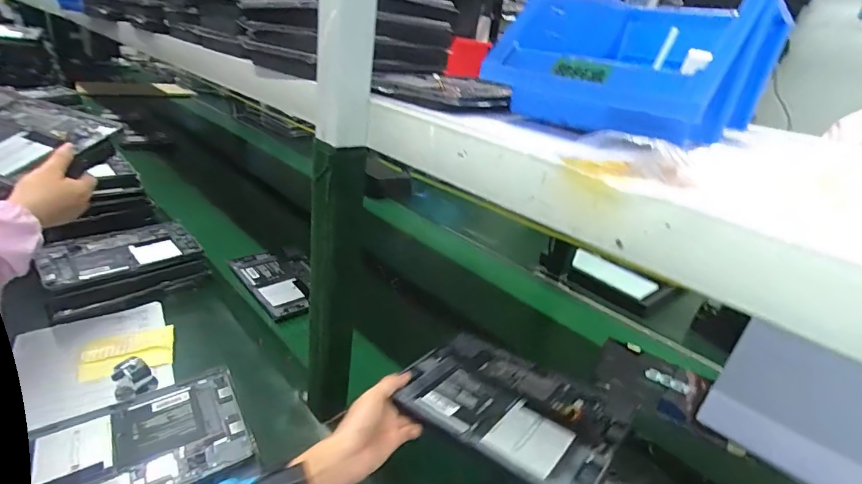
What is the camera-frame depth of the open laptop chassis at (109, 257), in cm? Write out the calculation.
Edge pixels: (37, 273), (194, 238)
Physical size across the view ≈ 34.2 cm
Apparent size = √((194 - 37)² + (273 - 238)²) = 161 px
Focal length ≈ 430 px
Depth = focal length · physical size / apparent size = 430 · 34.2 / 161 = 91.3 cm
